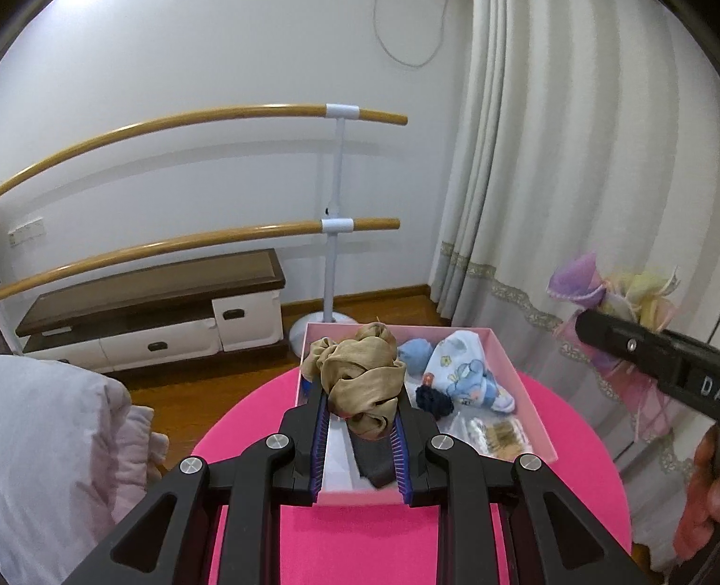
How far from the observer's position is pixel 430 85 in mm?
1212

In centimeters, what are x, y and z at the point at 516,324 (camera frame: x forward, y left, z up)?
(120.1, -71.0, -13.5)

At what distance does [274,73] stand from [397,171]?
2.577 ft

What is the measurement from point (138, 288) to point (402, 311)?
55.97 inches

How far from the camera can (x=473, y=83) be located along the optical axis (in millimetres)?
1079

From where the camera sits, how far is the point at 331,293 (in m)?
1.33

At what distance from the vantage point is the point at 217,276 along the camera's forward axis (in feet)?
3.65

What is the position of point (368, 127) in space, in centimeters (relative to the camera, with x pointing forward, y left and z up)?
(125.0, -4.3, 78.5)

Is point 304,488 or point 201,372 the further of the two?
point 201,372

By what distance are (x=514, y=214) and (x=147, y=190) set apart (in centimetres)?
159.1

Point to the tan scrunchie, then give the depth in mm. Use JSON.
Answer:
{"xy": [357, 380], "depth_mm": 96}

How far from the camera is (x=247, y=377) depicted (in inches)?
48.74

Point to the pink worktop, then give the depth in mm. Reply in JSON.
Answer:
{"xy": [355, 548], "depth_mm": 195}

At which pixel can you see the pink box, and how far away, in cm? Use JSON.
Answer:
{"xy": [524, 392], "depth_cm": 32.2}

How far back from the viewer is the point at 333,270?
1260 millimetres

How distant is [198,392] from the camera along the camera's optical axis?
1.12 metres

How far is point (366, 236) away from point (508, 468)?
155.7 centimetres

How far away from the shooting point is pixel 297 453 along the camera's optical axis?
0.236 ft

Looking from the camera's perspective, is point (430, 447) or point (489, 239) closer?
point (430, 447)

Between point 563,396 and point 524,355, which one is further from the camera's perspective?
point 524,355
